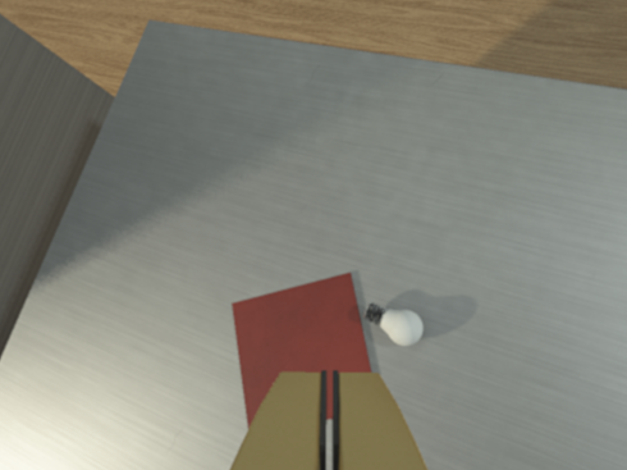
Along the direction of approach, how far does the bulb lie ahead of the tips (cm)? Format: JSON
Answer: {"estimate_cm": 16}
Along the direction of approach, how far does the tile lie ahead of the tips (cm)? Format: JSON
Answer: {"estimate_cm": 18}
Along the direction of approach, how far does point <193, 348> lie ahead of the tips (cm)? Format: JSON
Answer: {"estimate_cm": 19}
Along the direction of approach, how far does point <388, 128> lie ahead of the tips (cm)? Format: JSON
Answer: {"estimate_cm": 27}
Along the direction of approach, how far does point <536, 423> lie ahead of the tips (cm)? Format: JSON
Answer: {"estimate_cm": 11}
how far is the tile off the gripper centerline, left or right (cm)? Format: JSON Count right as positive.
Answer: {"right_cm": -2}
